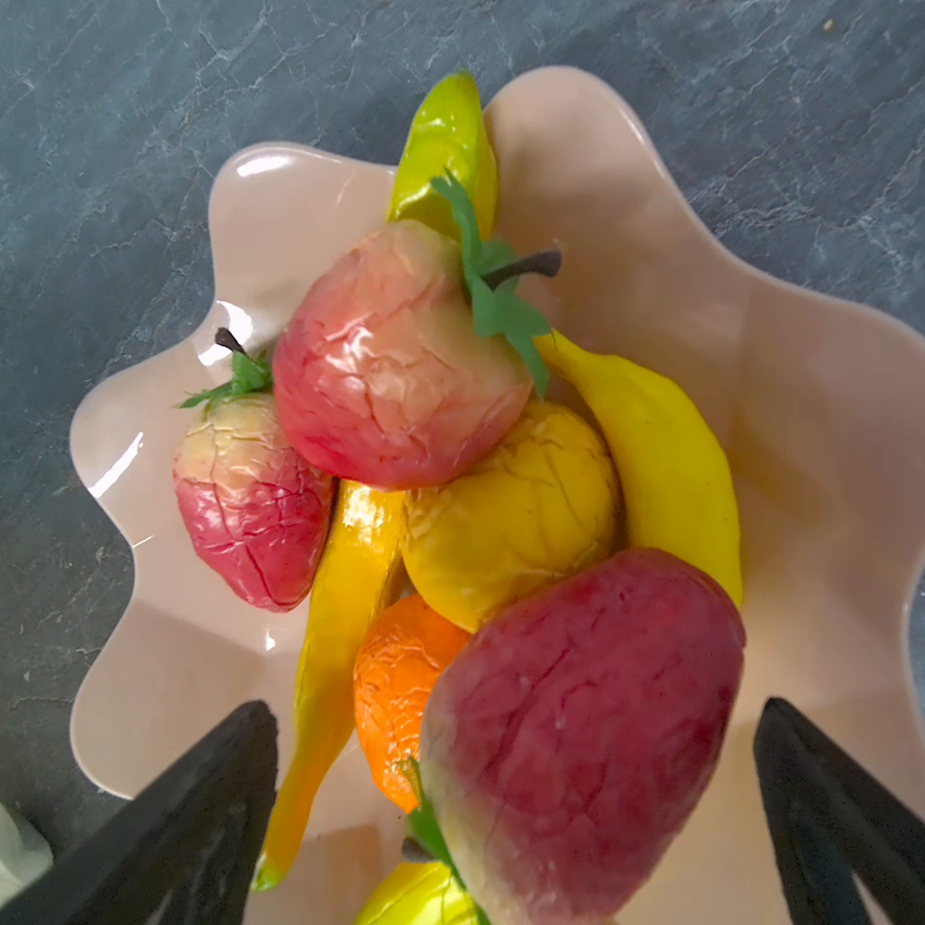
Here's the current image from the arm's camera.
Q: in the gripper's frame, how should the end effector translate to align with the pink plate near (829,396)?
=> 68 mm to the right / 47 mm up
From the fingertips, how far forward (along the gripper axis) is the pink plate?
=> about 44 mm
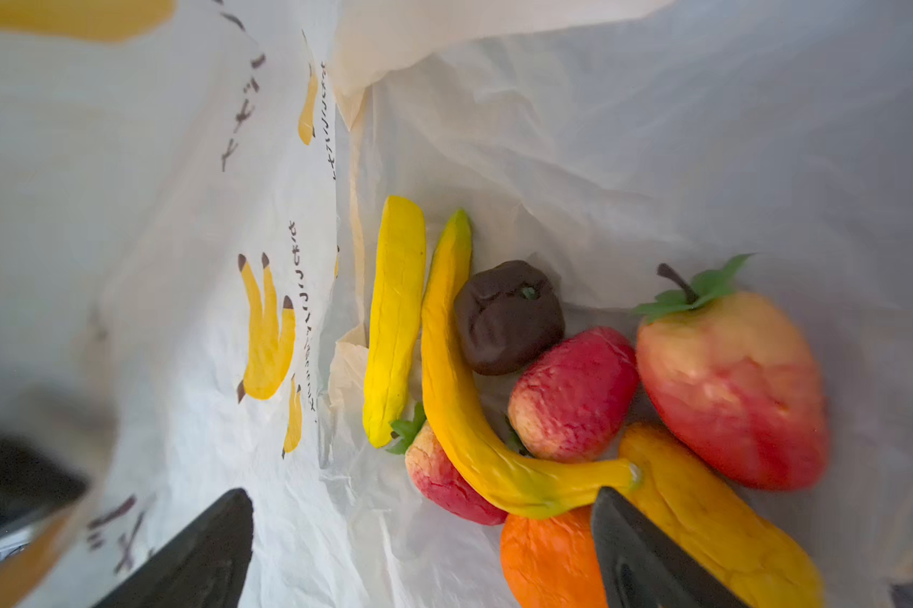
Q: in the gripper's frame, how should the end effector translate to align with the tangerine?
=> 61 mm to the right / 92 mm down
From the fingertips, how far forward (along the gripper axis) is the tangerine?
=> about 43 mm
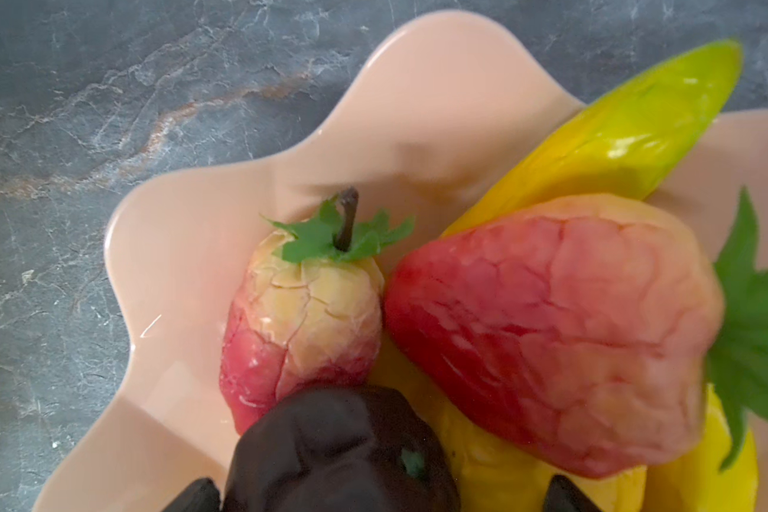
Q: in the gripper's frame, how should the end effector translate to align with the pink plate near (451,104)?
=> 21 mm to the right / 79 mm up
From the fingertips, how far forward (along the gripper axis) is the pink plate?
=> about 72 mm
